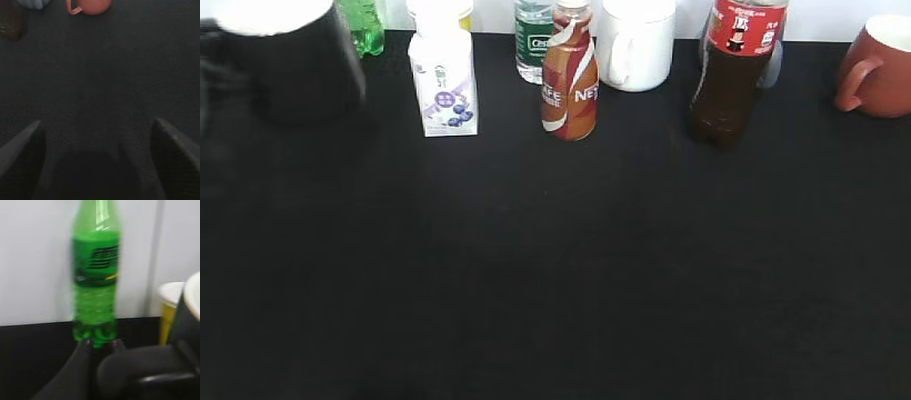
Q: Is it the case that the surface at 132,274 lies farther from the camera than the surface at 74,292?
A: yes
Q: The surface at 74,292 from the surface at 1,314, distance? Report lengths in cm. Just the number.
A: 13
Q: Does the surface at 32,262 fall at a range of less than 23 cm from the camera?
A: no
Q: The surface at 12,223 — depth? Report lengths in cm. Just the number.
A: 30
Q: How much distance separates the camera from the surface at 1,314? Report lengths in cm. Just the number.
A: 36
